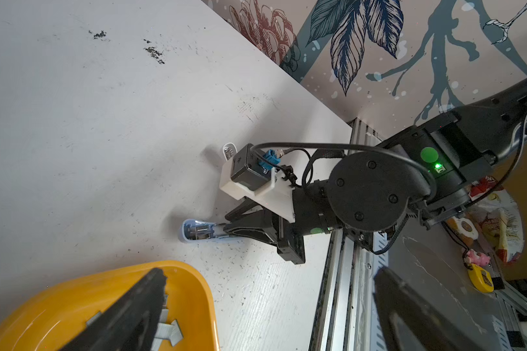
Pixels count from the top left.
From the camera's view, is the gripper positioned to the right of the light-blue stapler at 195,230? Yes
which side of the image does the staples at 167,329 need to move toward to line up with the gripper? Right
Which vertical direction, in this photo, should the gripper move to put distance between itself and the staples at 167,329? Up
In this photo, which way must the staples at 167,329 travel vertically to reach the light-blue stapler at 195,230: up or down? Up
